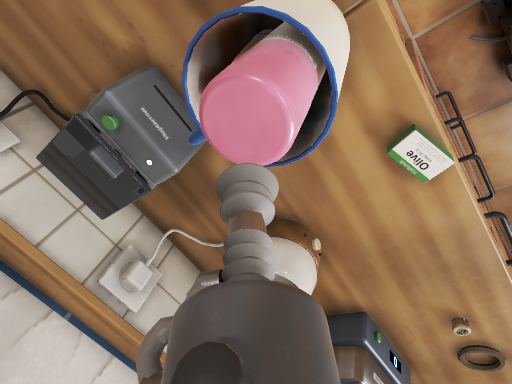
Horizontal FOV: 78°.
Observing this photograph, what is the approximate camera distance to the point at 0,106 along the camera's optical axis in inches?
18.72

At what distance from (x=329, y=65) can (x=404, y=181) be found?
253 millimetres

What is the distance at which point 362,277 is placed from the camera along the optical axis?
52.6 centimetres

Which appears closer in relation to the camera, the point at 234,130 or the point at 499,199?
the point at 234,130

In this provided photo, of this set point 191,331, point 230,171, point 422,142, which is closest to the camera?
point 191,331

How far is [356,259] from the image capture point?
50.6cm

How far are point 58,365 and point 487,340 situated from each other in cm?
68.9

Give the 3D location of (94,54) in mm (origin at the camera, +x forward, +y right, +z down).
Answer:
(427, -218, -186)

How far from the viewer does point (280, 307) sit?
66 millimetres

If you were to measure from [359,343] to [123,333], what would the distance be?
38.9 centimetres

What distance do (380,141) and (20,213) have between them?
497mm

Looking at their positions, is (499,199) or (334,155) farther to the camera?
(499,199)

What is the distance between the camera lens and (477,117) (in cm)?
113.1

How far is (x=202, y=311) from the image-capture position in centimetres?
6.7

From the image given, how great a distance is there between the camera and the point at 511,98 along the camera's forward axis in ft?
3.50

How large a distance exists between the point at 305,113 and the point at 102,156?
0.27 metres

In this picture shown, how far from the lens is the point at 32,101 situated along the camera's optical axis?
51.5cm

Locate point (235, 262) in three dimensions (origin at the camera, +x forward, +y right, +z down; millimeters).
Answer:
(90, -6, 20)

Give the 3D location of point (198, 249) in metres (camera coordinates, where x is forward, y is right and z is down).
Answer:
(0.620, -0.113, 0.113)

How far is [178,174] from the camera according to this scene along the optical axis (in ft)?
1.69

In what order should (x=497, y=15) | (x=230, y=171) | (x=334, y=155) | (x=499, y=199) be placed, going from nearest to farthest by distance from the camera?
(x=230, y=171)
(x=334, y=155)
(x=497, y=15)
(x=499, y=199)

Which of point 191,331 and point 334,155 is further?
point 334,155

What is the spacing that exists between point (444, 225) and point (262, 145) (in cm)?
35.8
